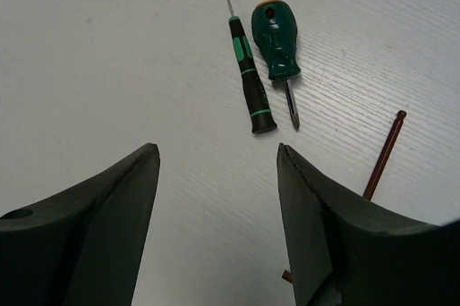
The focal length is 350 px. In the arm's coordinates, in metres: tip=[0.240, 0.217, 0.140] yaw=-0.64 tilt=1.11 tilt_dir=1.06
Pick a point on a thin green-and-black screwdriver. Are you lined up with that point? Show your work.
Thin green-and-black screwdriver: at (254, 91)
Where the gripper would land if lowered straight down: (265, 169)
Error right in the picture ≈ -0.006 m
Error up in the picture ≈ 0.058 m
Picture right, in the arm's axes = (cos(yaw), sin(yaw)) = (cos(-0.64), sin(-0.64)) = (0.802, -0.597)
Picture up, in the arm's axes = (-sin(yaw), cos(yaw)) = (0.597, 0.802)
Move = error right × picture right + error up × picture up = -0.006 × (0.802, -0.597) + 0.058 × (0.597, 0.802) = (0.030, 0.050) m
Goal = tip + move = (0.240, 0.217) + (0.030, 0.050) = (0.270, 0.267) m
Length of the move = √(0.030² + 0.050²) = 0.058 m
Lined up (within 0.02 m)? 0.058 ≥ 0.02, so no
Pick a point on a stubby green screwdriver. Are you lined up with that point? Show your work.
Stubby green screwdriver: at (274, 26)
Where the gripper would land if lowered straight down: (265, 169)
Error right in the picture ≈ 0.013 m
Error up in the picture ≈ 0.102 m
Picture right, in the arm's axes = (cos(yaw), sin(yaw)) = (cos(-0.64), sin(-0.64)) = (0.802, -0.597)
Picture up, in the arm's axes = (-sin(yaw), cos(yaw)) = (0.597, 0.802)
Move = error right × picture right + error up × picture up = 0.013 × (0.802, -0.597) + 0.102 × (0.597, 0.802) = (0.071, 0.074) m
Goal = tip + move = (0.240, 0.217) + (0.071, 0.074) = (0.311, 0.291) m
Length of the move = √(0.071² + 0.074²) = 0.103 m
Lined up (within 0.02 m)? 0.103 ≥ 0.02, so no
